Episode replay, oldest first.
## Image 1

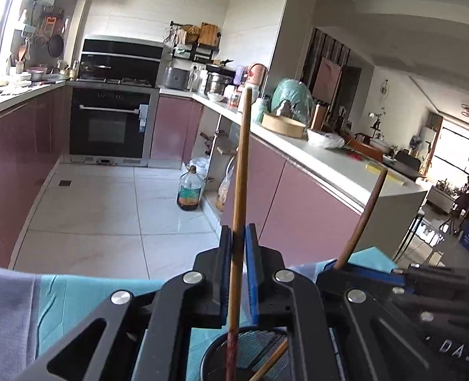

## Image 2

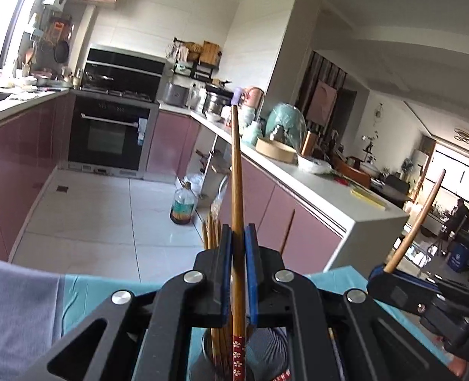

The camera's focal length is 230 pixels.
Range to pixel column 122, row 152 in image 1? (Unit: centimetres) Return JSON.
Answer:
{"value_cm": 205}
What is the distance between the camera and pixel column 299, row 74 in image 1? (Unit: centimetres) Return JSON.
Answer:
{"value_cm": 163}
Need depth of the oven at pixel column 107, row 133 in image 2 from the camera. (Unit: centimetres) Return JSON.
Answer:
{"value_cm": 193}
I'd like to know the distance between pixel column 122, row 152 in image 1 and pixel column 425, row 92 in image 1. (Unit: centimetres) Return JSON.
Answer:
{"value_cm": 586}
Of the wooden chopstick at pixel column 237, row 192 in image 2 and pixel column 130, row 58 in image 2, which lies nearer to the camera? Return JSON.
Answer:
{"value": "wooden chopstick at pixel column 237, row 192 in image 2"}
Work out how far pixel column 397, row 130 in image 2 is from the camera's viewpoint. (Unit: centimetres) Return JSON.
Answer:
{"value_cm": 435}
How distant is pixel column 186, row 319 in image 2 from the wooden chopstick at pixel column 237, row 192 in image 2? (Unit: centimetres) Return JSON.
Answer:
{"value_cm": 9}
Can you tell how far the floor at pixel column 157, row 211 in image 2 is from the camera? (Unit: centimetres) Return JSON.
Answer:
{"value_cm": 188}
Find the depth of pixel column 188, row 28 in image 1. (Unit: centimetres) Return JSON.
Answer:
{"value_cm": 209}
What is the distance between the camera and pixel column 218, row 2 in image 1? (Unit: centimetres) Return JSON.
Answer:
{"value_cm": 207}
